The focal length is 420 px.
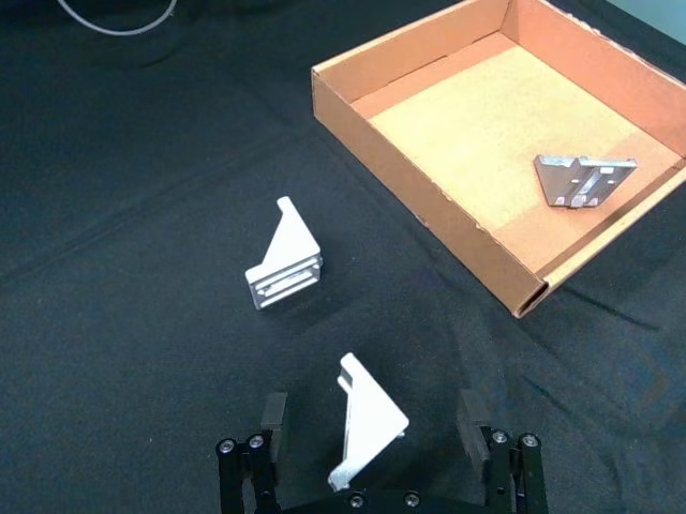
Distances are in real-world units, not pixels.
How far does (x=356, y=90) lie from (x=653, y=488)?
11.50 inches

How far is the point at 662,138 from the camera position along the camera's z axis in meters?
0.309

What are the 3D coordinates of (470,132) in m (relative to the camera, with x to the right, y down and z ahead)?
(0.093, -0.092, 0.306)

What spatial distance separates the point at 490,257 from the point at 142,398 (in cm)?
19.3

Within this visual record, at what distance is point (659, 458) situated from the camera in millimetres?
203

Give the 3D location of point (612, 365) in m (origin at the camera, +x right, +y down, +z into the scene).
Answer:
(0.146, 0.058, 0.226)

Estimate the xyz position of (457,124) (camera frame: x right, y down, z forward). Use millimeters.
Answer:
(85, -98, 310)

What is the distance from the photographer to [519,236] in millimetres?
262

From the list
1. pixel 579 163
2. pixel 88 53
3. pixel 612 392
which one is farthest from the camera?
pixel 88 53

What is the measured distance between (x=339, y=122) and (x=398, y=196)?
0.065 meters

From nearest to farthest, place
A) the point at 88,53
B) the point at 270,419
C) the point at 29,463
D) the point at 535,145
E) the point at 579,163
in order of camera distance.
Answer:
the point at 270,419, the point at 29,463, the point at 579,163, the point at 535,145, the point at 88,53

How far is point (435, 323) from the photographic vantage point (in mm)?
233

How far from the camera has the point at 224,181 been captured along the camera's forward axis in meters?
0.277

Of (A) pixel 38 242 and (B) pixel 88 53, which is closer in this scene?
(A) pixel 38 242

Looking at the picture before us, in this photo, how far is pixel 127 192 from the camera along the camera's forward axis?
0.270 metres

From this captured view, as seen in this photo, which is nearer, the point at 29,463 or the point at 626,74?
the point at 29,463

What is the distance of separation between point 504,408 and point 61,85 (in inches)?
14.76

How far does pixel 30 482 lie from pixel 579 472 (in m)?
0.253

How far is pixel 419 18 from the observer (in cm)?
38.1

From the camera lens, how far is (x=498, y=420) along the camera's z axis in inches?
8.23

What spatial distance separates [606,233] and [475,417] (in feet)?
0.445

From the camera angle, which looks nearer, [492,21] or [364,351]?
[364,351]

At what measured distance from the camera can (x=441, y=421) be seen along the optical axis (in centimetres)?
20.8
